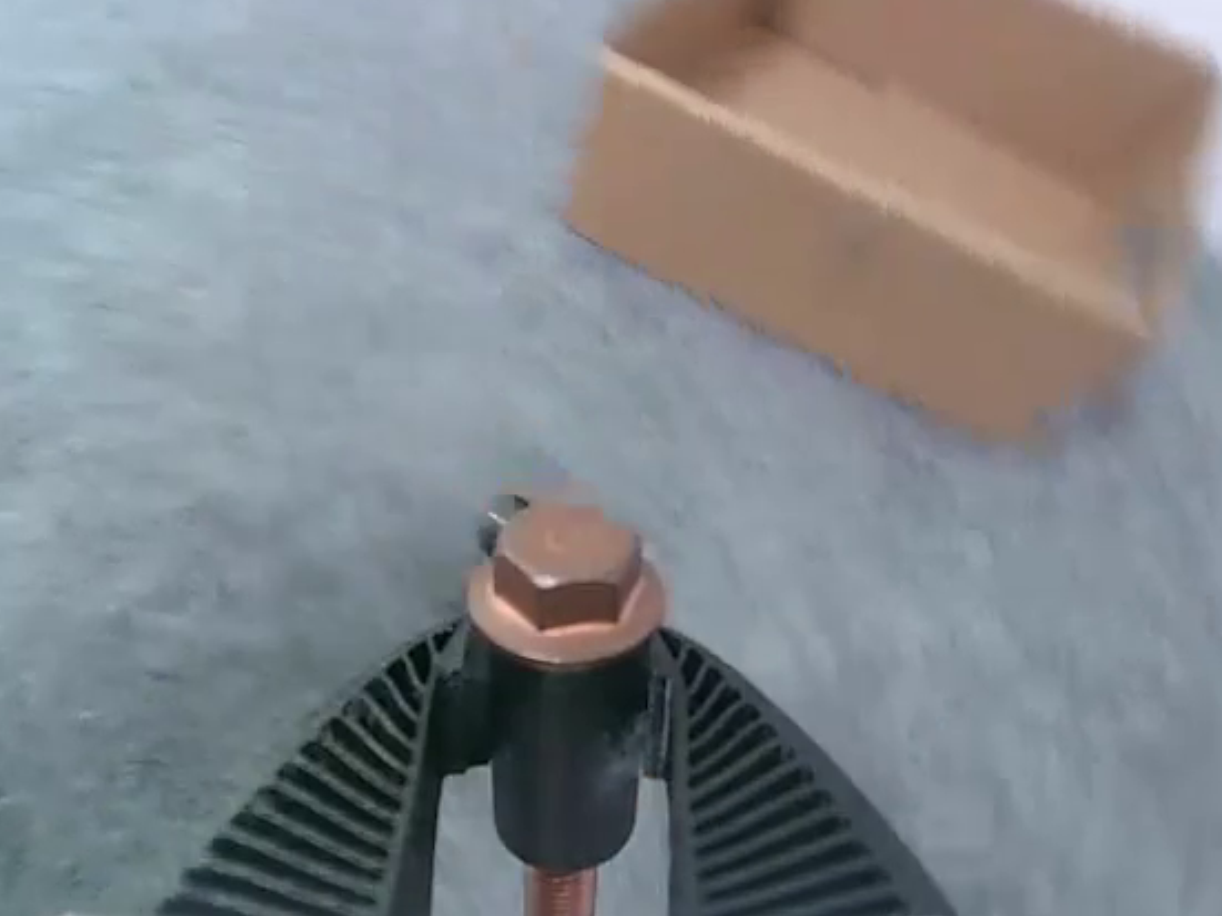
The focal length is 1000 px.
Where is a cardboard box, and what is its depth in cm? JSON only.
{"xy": [917, 160], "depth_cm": 42.7}
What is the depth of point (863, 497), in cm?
31.2
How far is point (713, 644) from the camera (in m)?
0.27
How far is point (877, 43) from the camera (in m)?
0.45
